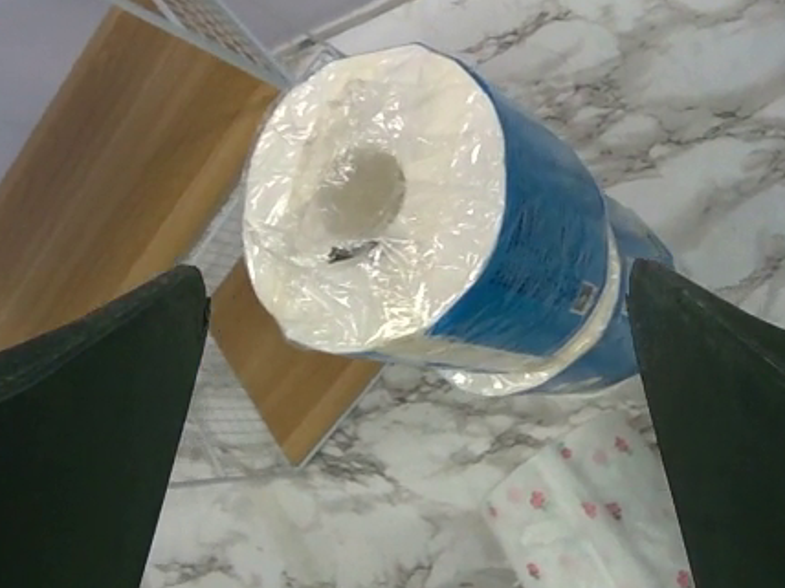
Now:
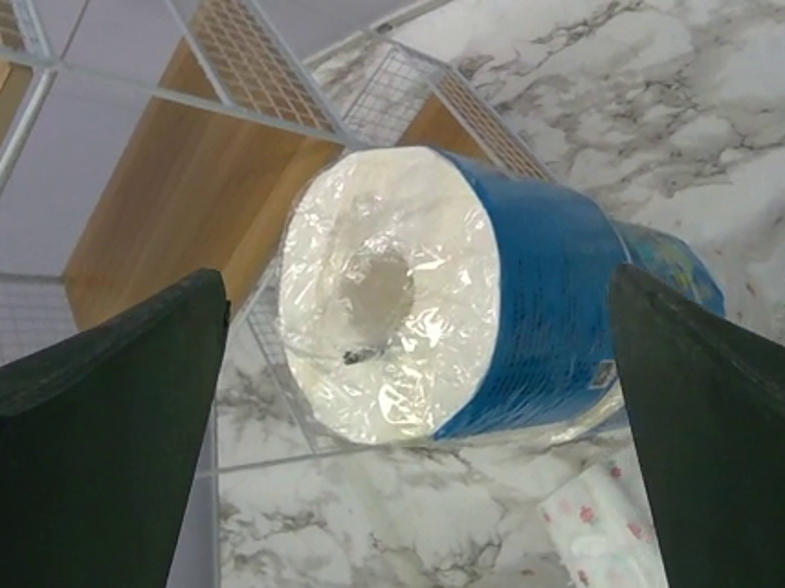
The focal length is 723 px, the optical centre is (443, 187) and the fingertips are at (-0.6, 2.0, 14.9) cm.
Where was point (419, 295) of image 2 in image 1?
[411, 188]
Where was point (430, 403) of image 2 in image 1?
[426, 295]
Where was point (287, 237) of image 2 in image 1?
[253, 155]
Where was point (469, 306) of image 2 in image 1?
[472, 186]
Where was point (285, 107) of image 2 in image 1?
[237, 52]
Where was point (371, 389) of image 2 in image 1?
[359, 287]
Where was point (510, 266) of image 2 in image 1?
[513, 150]
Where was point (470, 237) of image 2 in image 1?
[469, 121]
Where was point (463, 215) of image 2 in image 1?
[461, 102]
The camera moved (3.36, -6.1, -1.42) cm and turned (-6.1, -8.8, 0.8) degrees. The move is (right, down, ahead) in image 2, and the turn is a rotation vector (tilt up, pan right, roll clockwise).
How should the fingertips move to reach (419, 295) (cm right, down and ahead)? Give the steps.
Same point in image 1: (411, 188)
Lens distortion: small
Corrected for the turn = (411, 188) rotated by (6.1, 8.8, -0.8) degrees = (522, 110)
Parallax in y = 110 − 295 = -185 px
Pixels from centre = 110 − 187 = -77 px
Depth = (focal length × move down − pixels from centre × move ahead) / parallax = (723 × (-6.1) − (-77) × (-1.42)) / (-185) = (-4410.3 − 109.34) / (-185) = -4519.64 / (-185) = 24.4 cm
Right of the camera = (x − centre x) × depth / focal length = (419 − 443) × 24.4 / 723 = -0.8 cm
Down from the camera = (y − centre y) × depth / focal length = (295 − 187) × 24.4 / 723 = 3.6 cm
Offset = (right, down, depth) − fingertips = (-0.8, 3.6, 24.4) − (-0.6, 2.0, 14.9) = (-0.2, 1.6, 9.5) cm
Between the fingers? no
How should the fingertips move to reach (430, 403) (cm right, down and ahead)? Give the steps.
Same point in image 1: (426, 295)
Lens distortion: small
Corrected for the turn = (426, 295) rotated by (6.1, 8.8, -0.8) degrees = (538, 217)
Parallax in y = 217 − 403 = -186 px
Pixels from centre = 217 − 187 = 30 px
Depth = (focal length × move down − pixels from centre × move ahead) / parallax = (723 × (-6.1) − 30 × (-1.42)) / (-186) = (-4410.3 − (-42.6)) / (-186) = -4367.7 / (-186) = 23.5 cm
Right of the camera = (x − centre x) × depth / focal length = (430 − 443) × 23.5 / 723 = -0.4 cm
Down from the camera = (y − centre y) × depth / focal length = (403 − 187) × 23.5 / 723 = 7.0 cm
Offset = (right, down, depth) − fingertips = (-0.4, 7.0, 23.5) − (-0.6, 2.0, 14.9) = (0.2, 5.0, 8.6) cm
Between the fingers? no
